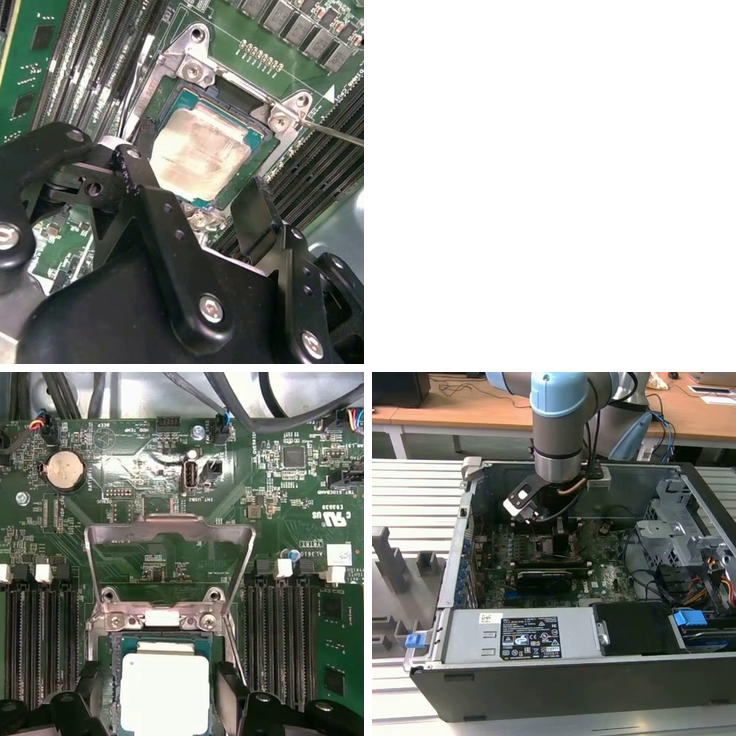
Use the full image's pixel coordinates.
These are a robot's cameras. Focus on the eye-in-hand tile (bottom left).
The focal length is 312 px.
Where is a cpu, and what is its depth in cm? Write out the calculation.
Location: (164, 694)
Endpoints: (120, 688), (209, 688)
Span in pixels = 209 - 120 = 89 px
Real span ≈ 4.3 cm
Distance = focal length × real span / span in pixels = 312 × 4.3 / 89 = 15.1 cm
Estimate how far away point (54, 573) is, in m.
0.15
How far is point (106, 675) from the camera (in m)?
0.16
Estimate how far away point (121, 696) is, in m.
0.15
